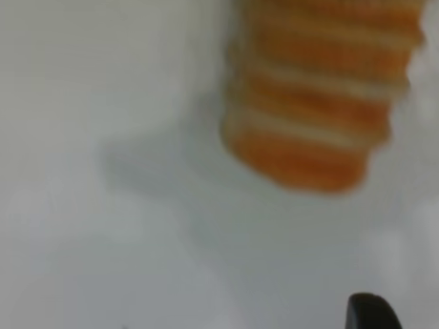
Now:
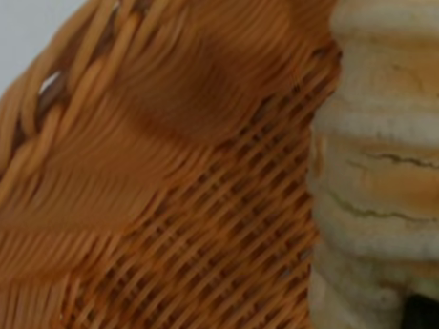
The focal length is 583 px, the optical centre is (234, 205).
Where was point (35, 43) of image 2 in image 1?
out of view
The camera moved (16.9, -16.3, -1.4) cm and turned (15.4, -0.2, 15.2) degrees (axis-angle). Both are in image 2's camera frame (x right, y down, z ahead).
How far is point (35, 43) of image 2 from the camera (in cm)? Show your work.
In image 1: out of view, so can't triangulate
Estimated depth ≈ 22.9 cm
